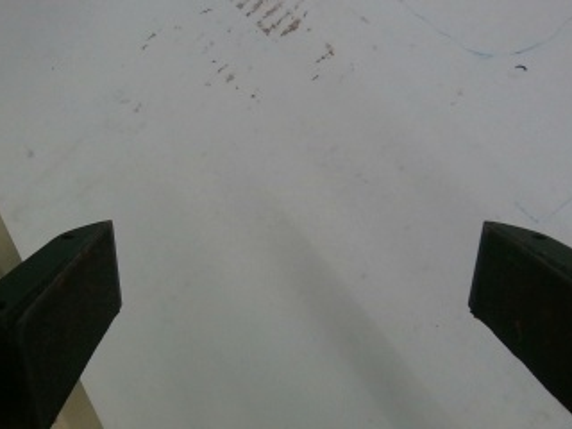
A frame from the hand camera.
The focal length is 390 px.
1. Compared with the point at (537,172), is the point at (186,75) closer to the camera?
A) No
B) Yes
A
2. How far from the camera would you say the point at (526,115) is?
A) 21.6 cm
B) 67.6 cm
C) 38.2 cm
A
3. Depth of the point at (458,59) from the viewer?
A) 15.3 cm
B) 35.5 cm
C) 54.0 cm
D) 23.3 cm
D
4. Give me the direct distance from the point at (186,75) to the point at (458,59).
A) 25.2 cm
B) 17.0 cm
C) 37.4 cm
B
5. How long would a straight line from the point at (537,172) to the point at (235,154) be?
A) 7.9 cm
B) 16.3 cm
B
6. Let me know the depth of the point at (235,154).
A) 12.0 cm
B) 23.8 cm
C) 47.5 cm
B
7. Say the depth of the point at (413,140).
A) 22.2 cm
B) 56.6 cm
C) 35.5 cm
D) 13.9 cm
A
